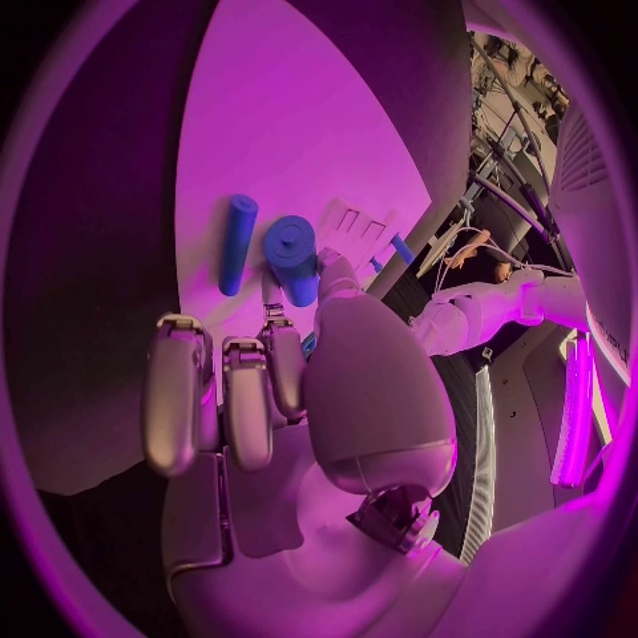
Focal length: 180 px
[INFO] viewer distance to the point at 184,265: 3 in
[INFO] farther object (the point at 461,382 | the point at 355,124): The point at 461,382
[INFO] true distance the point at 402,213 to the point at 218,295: 10 in
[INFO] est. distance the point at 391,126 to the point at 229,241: 5 in
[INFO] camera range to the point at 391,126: 4 in
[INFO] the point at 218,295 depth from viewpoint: 5 in
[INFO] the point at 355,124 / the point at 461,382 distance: 110 in
